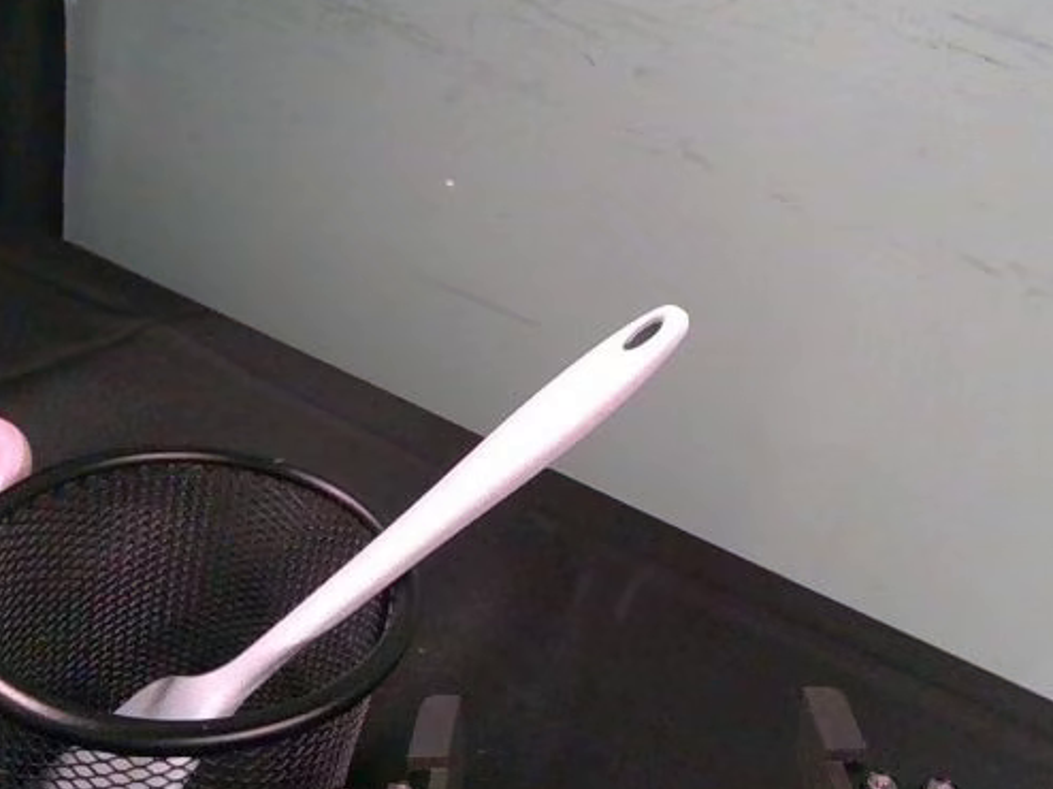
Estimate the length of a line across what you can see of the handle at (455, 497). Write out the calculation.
True size ≈ 1.2 cm
Endpoints: (442, 480), (474, 520)
Size in pixels = √((474 − 442)² + (520 − 480)²) = 51 px
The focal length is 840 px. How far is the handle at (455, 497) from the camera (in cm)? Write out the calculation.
Distance = focal length × true size ÷ size in pixels = 840 × 1.2 ÷ 51 = 19.8 cm
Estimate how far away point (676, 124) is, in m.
0.66
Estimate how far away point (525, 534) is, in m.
0.40
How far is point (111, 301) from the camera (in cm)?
44.6
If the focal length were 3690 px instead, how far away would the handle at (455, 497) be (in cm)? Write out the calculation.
Distance = focal length × true size ÷ size in pixels = 3690 × 1.2 ÷ 51 = 86.8 cm
